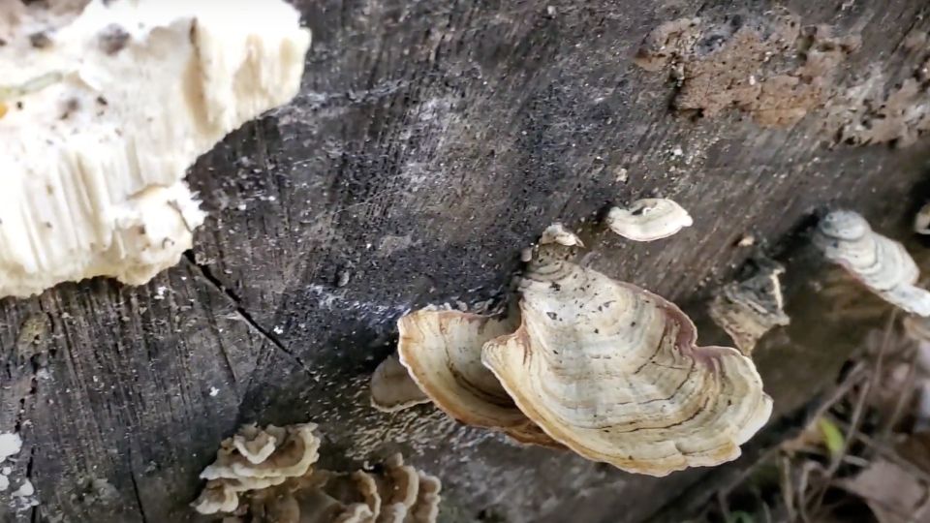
depth of the wavy mushroom cap located at (461, 370): 23.8 centimeters
the brown banded fungus cap located at (624, 374) depth (from camera): 24.1 centimeters
